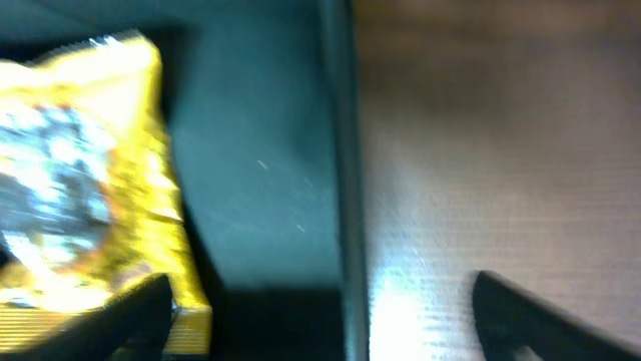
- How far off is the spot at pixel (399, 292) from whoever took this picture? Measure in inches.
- Approximately 7.1 in.
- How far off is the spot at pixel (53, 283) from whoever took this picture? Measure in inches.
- Approximately 6.1 in.
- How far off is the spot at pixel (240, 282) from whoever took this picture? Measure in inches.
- Approximately 6.9 in.
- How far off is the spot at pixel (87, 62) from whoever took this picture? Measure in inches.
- Approximately 5.7 in.
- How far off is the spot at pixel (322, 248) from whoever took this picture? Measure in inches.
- Approximately 6.8 in.
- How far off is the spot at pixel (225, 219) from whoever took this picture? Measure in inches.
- Approximately 6.8 in.
